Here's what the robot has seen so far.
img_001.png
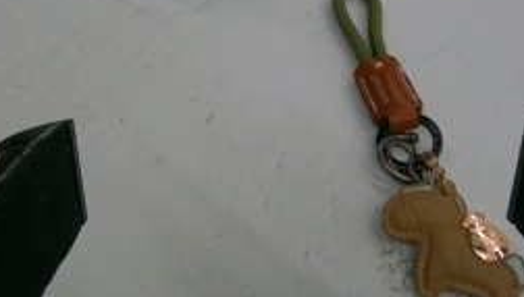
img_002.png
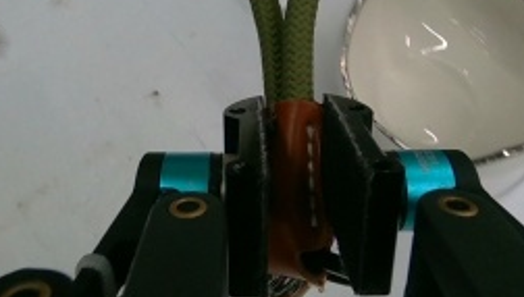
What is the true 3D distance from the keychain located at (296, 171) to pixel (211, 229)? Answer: Approximately 1.4 in.
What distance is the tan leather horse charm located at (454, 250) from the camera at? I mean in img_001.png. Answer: Approximately 6.8 in.
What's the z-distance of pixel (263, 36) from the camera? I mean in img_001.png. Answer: Approximately 9.6 in.
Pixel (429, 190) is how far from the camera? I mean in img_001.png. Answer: Approximately 7.3 in.
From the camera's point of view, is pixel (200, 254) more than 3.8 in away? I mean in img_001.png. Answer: Yes.
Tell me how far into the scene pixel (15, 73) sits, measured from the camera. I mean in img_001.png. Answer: Approximately 9.6 in.
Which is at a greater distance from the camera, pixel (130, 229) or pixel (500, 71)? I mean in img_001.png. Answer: Pixel (500, 71).
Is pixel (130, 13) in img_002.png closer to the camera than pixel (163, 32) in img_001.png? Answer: No.
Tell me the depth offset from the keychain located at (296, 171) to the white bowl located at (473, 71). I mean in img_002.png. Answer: Approximately 8.0 in.
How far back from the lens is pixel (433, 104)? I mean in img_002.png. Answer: Approximately 12.3 in.
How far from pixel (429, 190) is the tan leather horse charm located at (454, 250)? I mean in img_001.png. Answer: Approximately 1.0 in.
